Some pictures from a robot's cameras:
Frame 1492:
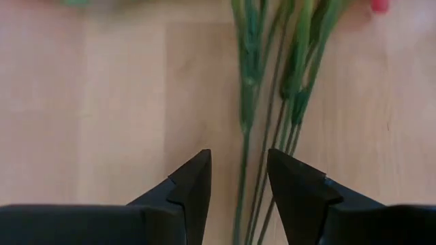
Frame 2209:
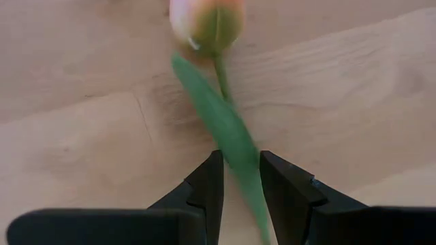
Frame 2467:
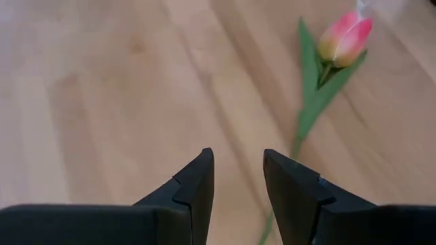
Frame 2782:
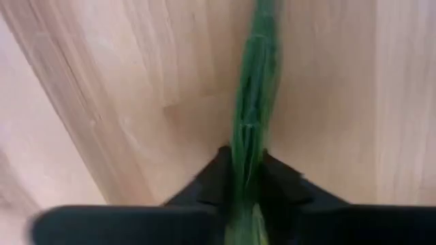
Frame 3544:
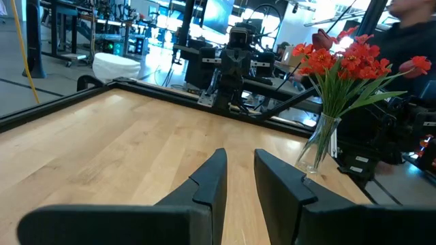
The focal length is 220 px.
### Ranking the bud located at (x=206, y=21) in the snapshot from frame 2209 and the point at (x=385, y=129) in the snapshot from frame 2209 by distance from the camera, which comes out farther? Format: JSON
{"result": "point at (x=385, y=129) in the snapshot from frame 2209"}

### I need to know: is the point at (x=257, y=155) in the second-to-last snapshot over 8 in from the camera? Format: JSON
{"result": false}

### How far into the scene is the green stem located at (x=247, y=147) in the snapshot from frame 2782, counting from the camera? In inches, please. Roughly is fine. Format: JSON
{"result_in": 4}

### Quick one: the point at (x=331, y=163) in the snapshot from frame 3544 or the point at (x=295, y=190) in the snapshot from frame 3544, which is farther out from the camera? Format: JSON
{"result": "point at (x=331, y=163) in the snapshot from frame 3544"}

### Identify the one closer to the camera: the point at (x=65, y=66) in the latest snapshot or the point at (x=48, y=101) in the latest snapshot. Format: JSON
{"result": "point at (x=48, y=101) in the latest snapshot"}

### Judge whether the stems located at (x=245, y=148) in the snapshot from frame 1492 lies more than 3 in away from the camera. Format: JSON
{"result": true}

